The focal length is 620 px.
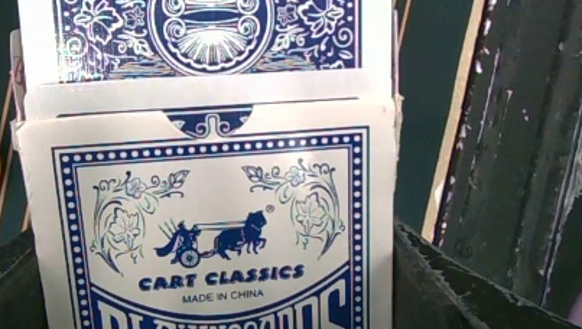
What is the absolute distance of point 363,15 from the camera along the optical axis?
0.345ft

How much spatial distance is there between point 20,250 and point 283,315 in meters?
0.05

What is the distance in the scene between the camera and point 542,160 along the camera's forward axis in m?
0.32

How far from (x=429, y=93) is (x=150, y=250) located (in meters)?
0.23

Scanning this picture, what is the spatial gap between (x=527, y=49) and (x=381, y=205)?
0.24 m

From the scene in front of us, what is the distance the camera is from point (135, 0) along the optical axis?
0.10m

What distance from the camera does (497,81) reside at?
0.32 meters

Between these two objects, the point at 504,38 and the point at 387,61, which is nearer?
the point at 387,61

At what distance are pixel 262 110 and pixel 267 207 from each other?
1.7 centimetres

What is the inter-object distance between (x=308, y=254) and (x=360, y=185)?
0.02m

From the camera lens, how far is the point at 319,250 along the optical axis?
0.11 metres

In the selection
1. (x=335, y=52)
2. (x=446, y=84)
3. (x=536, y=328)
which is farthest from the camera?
(x=446, y=84)

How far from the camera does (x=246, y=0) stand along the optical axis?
10.2cm

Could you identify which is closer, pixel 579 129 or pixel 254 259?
pixel 254 259

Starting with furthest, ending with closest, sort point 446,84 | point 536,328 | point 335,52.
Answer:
1. point 446,84
2. point 335,52
3. point 536,328

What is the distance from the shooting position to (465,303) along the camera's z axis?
0.303ft

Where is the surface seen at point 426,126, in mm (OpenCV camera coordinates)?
(68, -20, 314)

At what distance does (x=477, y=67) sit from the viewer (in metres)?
0.31

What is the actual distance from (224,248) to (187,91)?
0.094 feet

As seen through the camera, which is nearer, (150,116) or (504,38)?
(150,116)

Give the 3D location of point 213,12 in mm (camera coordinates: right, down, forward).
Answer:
(-13, -25, 101)

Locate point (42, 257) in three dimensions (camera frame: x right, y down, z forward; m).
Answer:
(-0.043, 0.016, 0.106)

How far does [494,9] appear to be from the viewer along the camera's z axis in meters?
0.31
